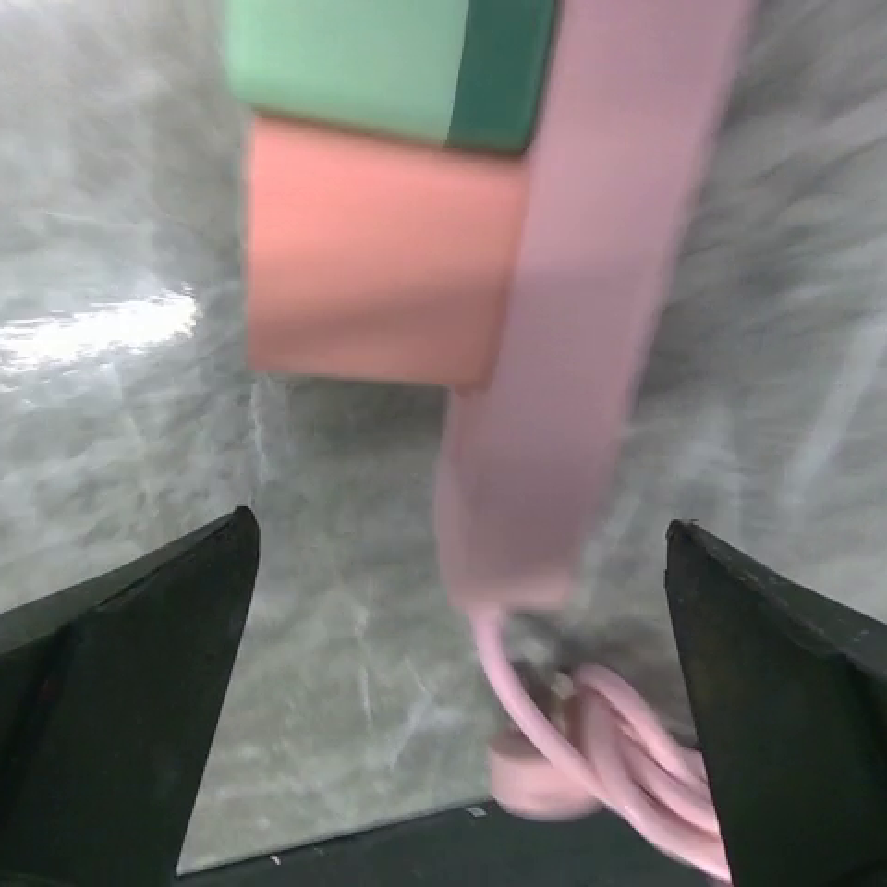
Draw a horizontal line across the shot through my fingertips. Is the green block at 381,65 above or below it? above
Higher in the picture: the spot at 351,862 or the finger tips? the finger tips
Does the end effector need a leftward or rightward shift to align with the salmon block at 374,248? left
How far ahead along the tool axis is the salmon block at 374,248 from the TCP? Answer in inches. 0.5 in
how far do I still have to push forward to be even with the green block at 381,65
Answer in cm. 2.1 cm
